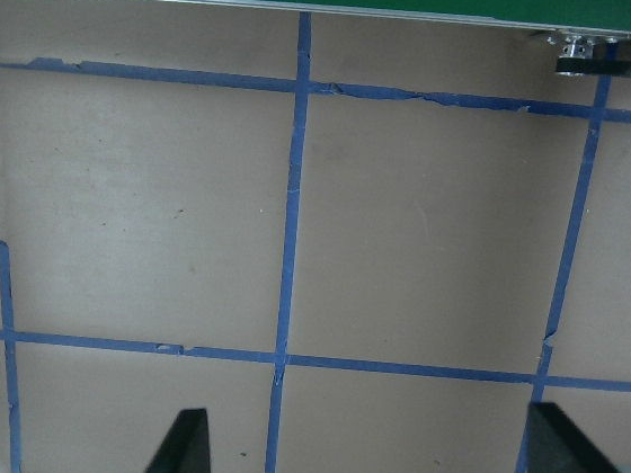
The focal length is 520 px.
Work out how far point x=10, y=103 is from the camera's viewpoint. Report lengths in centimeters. About 42.5 centimeters from the camera.
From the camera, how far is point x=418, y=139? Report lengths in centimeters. 42.4 centimeters.
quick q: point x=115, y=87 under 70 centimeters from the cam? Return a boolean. true
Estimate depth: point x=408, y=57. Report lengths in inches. Roughly 16.0 inches.
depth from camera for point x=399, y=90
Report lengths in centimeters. The camera is 41.4 centimeters from point x=399, y=90.
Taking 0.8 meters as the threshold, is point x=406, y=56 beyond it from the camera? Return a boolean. false
